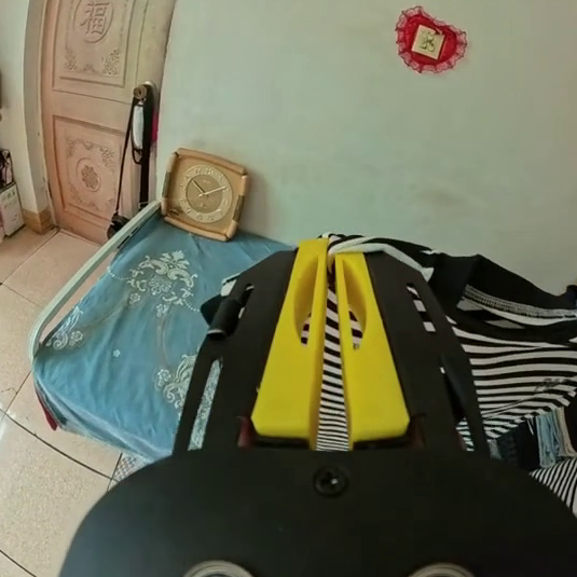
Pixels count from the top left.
Need depth of the spot at (347, 123) from the camera. 35.6 inches
Determine whether the spot at (348, 72) is positioned at a distance of less than 70 inches from the camera. yep
Seen from the camera, which is farther off, the spot at (301, 218) or the spot at (387, 31)? the spot at (301, 218)
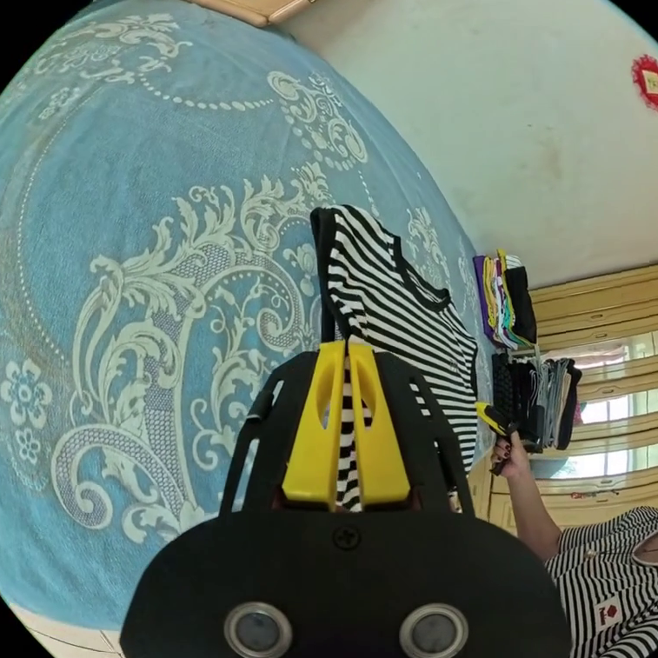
Need depth of the spot at (173, 388) from the camera. 4.8 inches
Determine whether the spot at (322, 315) is positioned at a distance of less than 5.9 inches from the camera. nope
Seen from the camera, which is farther off, the spot at (539, 364) or the spot at (547, 423)? the spot at (539, 364)
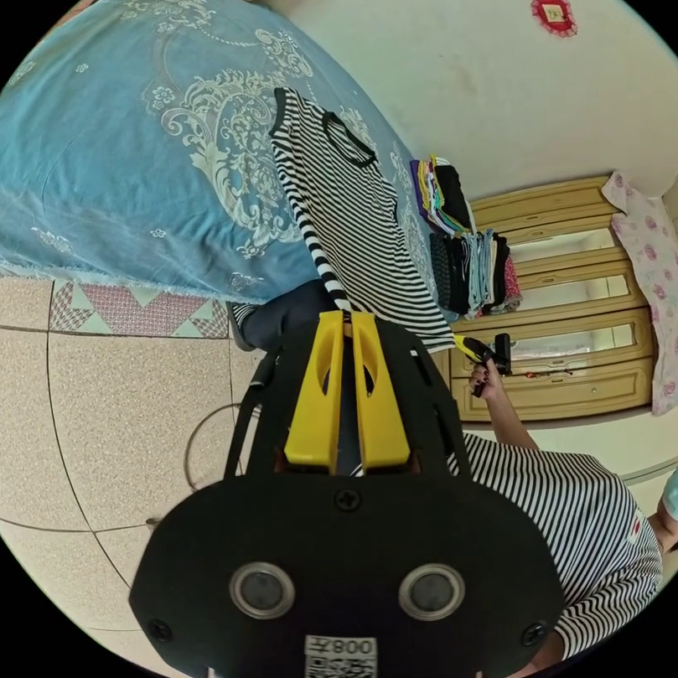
Need depth of the spot at (479, 183) from the camera. 47.1 inches
Determine whether the spot at (441, 153) is positioned at a distance of less than 92 inches from the camera. yep
Seen from the camera, which is farther off, the spot at (226, 177) or the spot at (138, 353)? the spot at (138, 353)
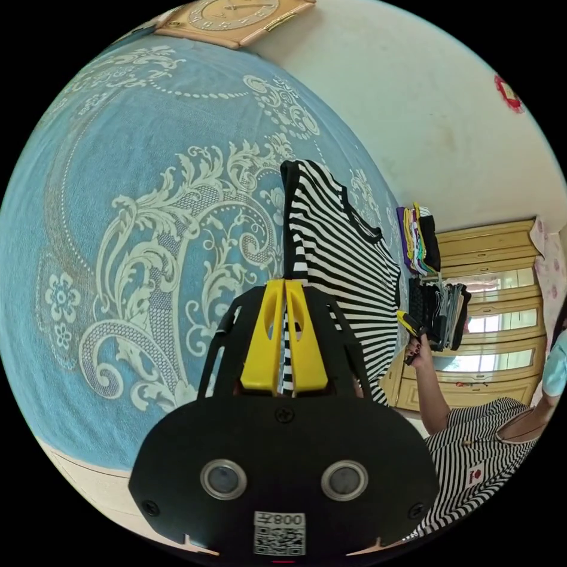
Need depth of the spot at (268, 357) from the camera. 2.8 inches
Determine whether the spot at (397, 177) is positioned at a distance of less than 20 inches from the camera. nope
Seen from the camera, which is farther off, the spot at (236, 170) or the spot at (310, 219)? the spot at (310, 219)
